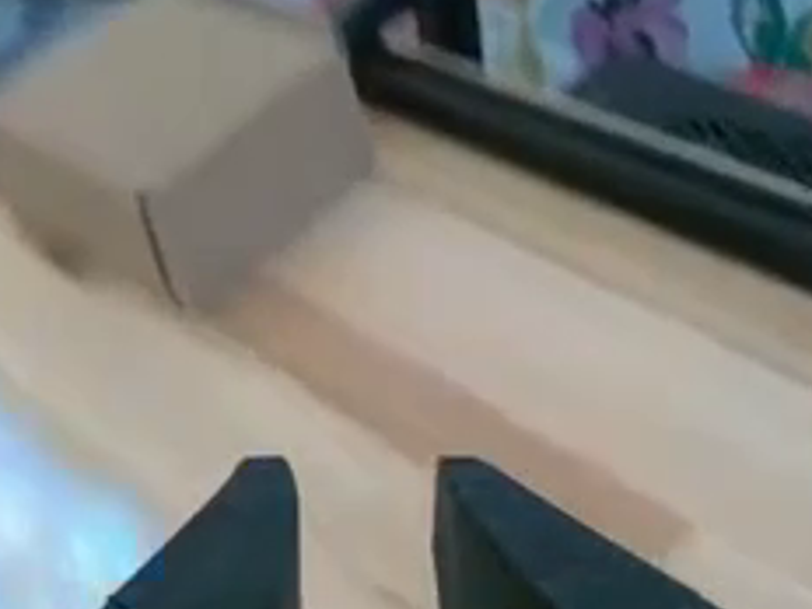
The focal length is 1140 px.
**Is there a cardboard box in view?**
Yes.

